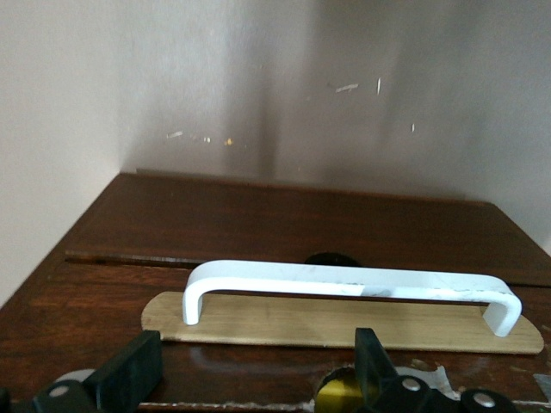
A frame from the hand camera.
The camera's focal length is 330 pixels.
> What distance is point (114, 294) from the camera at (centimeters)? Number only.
17
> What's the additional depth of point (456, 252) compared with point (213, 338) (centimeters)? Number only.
8
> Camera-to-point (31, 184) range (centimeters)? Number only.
29
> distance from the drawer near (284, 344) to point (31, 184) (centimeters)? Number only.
27
